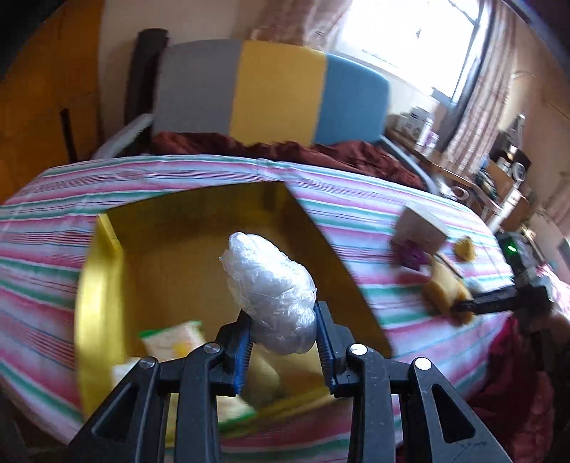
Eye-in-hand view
* **the open box at pixel [320, 245]–the plastic wad at pixel [272, 293] distance:** 17.0 cm
* **farther from lens, the plastic wad at pixel [272, 293] or the point at [100, 305]:** the point at [100, 305]
* **depth to the open box at pixel [320, 245]:** 25.9 cm
* **lens-to-point at [174, 347] distance:** 16.0 cm
* **the point at [255, 140]/the point at [231, 381] closer to camera:** the point at [231, 381]
* **the point at [228, 351]/the point at [278, 295] closer to camera:** the point at [228, 351]
* **the point at [381, 224] z-depth:** 40.0 cm
